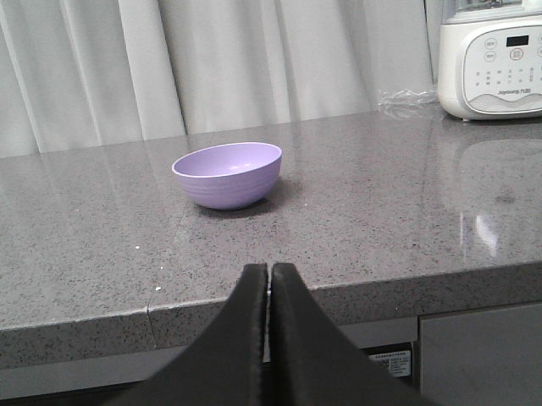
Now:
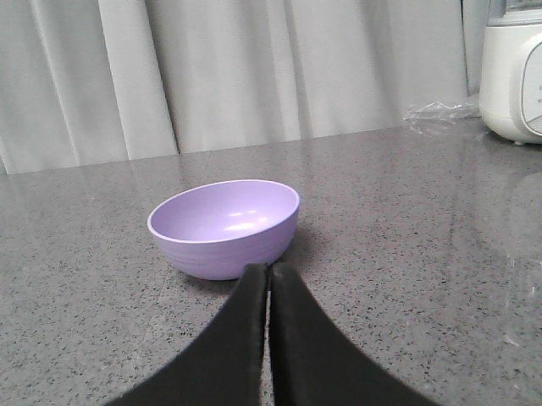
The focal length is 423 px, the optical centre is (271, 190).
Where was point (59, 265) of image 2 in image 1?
[102, 207]
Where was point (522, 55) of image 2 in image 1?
[463, 48]
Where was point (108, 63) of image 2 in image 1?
[127, 58]
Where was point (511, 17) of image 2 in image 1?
[458, 17]
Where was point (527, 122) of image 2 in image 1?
[468, 101]
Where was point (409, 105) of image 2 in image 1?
[383, 92]
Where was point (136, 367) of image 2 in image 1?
[170, 254]
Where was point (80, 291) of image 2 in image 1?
[122, 220]
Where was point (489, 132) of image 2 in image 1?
[447, 113]
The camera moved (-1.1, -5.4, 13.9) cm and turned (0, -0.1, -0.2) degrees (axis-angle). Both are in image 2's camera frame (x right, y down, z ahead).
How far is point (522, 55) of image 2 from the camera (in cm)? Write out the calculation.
Match in image 1: (463, 48)
Lens distortion: small
Corrected for the turn = (463, 48) rotated by (0, 0.1, 0.2) degrees = (464, 49)
Disparity in x = 464 − 522 = -58 px
Pixels from centre = 464 − 271 = 193 px
Depth = (focal length × move right − pixels from centre × move ahead) ÷ disparity = (423 × (-1.1) − 193 × 13.9) ÷ (-58) = (-465.3 − 2682.7) ÷ (-58) = -3148 ÷ (-58) = 54.3 cm
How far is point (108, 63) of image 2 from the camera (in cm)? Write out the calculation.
Match in image 1: (127, 58)
Lens distortion: small
Corrected for the turn = (127, 58) rotated by (0, 0.1, 0.2) degrees = (128, 58)
Disparity in x = 128 − 108 = 20 px
Pixels from centre = 128 − 271 = -143 px
Depth = (focal length × move right − pixels from centre × move ahead) ÷ disparity = (423 × (-1.1) − (-143) × 13.9) ÷ 20 = (-465.3 − (-1987.7)) ÷ 20 = 1522.4 ÷ 20 = 76.1 cm
